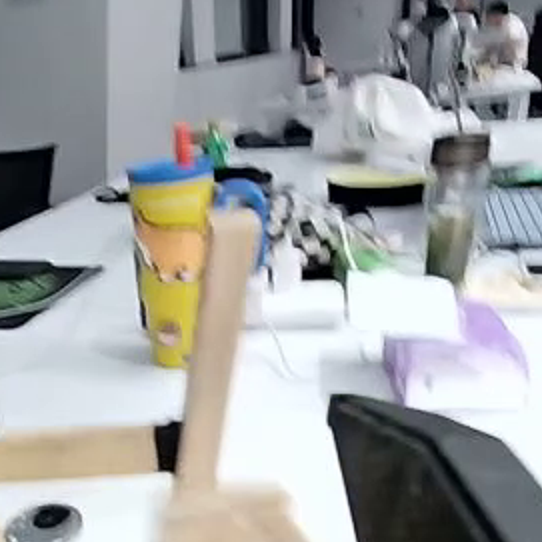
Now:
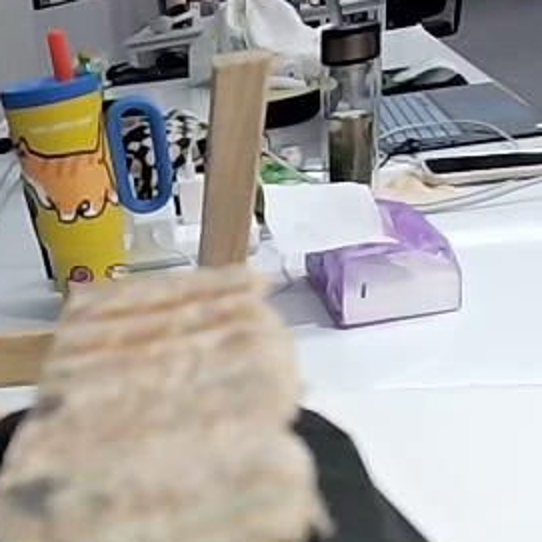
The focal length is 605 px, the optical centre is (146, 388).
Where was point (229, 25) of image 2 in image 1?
[356, 107]
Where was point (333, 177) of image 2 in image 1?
[427, 265]
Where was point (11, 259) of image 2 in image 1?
[113, 303]
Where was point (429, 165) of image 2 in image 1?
[528, 267]
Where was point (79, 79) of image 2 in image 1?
[194, 164]
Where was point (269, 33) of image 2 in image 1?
[396, 117]
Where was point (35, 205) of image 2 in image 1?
[139, 263]
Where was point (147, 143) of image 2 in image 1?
hidden
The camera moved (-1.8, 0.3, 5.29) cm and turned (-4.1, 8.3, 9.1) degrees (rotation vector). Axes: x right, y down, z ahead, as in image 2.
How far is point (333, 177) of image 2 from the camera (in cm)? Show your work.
Same point in image 1: (427, 265)
Lens distortion: small
Corrected for the turn = (427, 265) rotated by (4.1, -8.3, -9.1) degrees = (306, 192)
Disparity in x = 306 - 333 = -27 px
Pixels from centre = 306 - 146 = 160 px
Depth = (focal length × move right - pixels from centre × move ahead) / disparity = (605 × (-1.8) - 160 × 5.29) / (-27) = (-1089 - 846.4) / (-27) = -1935.4 / (-27) = 71.7 cm
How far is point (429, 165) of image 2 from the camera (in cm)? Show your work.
Same point in image 1: (528, 267)
Lens distortion: small
Corrected for the turn = (528, 267) rotated by (4.1, -8.3, -9.1) degrees = (396, 183)
Disparity in x = 396 - 429 = -33 px
Pixels from centre = 396 - 146 = 250 px
Depth = (focal length × move right - pixels from centre × move ahead) / disparity = (605 × (-1.8) - 250 × 5.29) / (-33) = (-1089 - 1322.5) / (-33) = -2411.5 / (-33) = 73.1 cm
